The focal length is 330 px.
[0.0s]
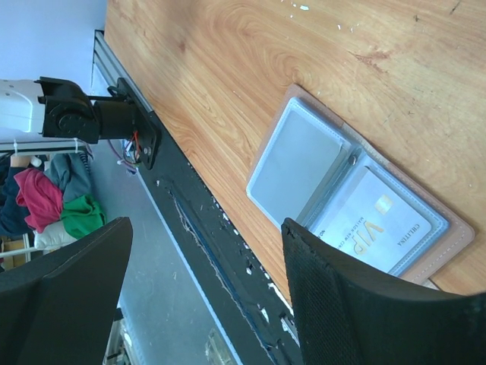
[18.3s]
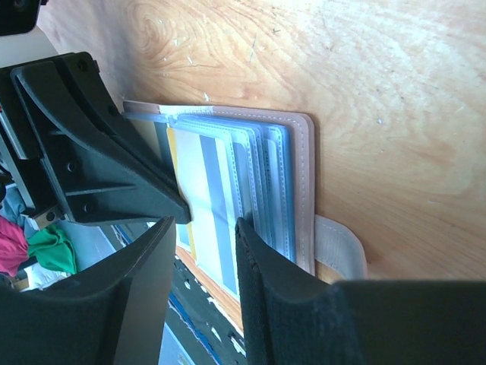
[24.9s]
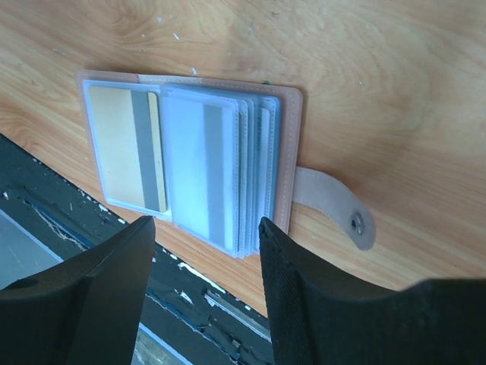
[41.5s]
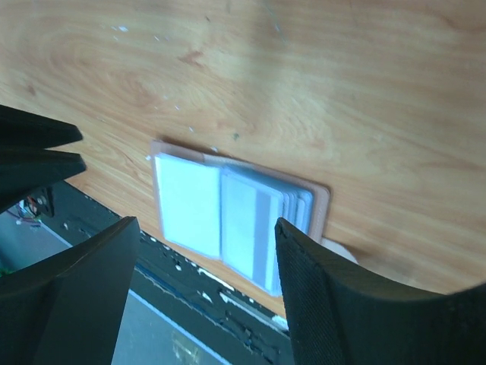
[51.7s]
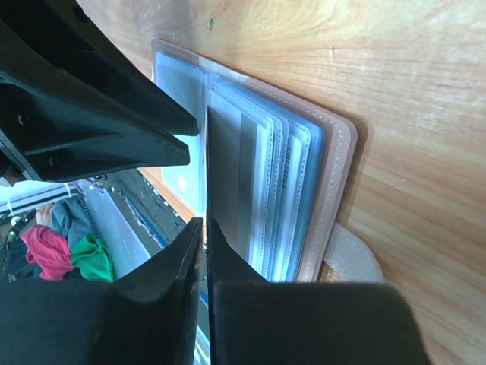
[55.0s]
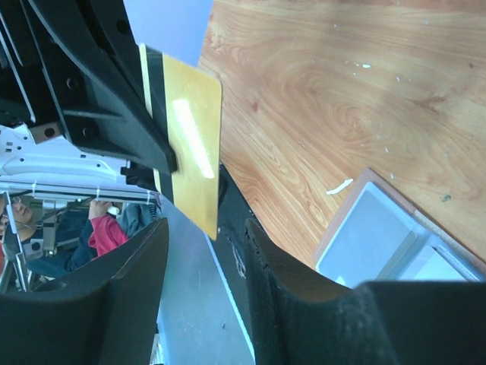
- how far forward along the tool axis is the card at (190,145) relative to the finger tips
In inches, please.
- about 1.1 in
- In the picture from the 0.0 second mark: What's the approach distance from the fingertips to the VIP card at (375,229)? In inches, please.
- about 1.0 in
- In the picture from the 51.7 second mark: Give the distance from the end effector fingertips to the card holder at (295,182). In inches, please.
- about 1.9 in
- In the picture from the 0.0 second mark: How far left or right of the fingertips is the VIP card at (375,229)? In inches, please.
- 4.1 in right
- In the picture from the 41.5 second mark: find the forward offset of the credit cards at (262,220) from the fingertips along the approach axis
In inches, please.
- about 2.0 in
